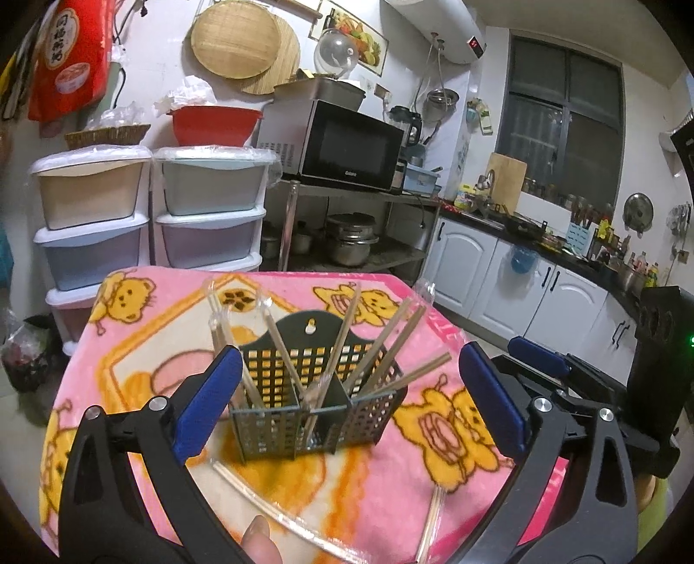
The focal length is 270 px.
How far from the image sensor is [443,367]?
0.433 meters

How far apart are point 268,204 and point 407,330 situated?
1.056m

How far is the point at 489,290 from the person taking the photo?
1.538m

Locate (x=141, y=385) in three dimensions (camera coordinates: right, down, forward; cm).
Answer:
(-28.8, 15.2, 27.1)

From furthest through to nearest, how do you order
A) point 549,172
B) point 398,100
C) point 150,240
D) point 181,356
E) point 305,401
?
point 549,172 > point 398,100 > point 150,240 > point 181,356 > point 305,401

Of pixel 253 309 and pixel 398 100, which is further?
pixel 398 100

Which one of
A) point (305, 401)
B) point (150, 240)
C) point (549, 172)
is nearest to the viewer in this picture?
point (305, 401)

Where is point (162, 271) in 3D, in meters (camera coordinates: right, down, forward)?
(-0.441, -0.013, 0.532)

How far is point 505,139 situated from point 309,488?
2.529 metres

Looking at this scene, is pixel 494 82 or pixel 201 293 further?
pixel 494 82

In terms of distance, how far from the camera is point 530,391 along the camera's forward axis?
0.107 m

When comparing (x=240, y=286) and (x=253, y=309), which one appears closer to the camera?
(x=253, y=309)

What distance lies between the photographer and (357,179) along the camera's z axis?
35.93 inches

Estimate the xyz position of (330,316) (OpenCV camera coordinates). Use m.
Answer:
(-0.016, 0.041, 0.273)

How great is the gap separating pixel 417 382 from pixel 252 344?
28.1cm

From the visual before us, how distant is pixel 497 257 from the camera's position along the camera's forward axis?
1.459 metres

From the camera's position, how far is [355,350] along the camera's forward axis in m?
0.304

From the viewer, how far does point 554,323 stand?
1.264 m

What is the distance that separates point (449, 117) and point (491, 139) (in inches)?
16.84

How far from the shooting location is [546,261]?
1252 mm

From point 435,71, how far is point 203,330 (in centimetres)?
223.5

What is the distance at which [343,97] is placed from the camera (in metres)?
0.767

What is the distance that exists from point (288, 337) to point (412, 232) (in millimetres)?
1676
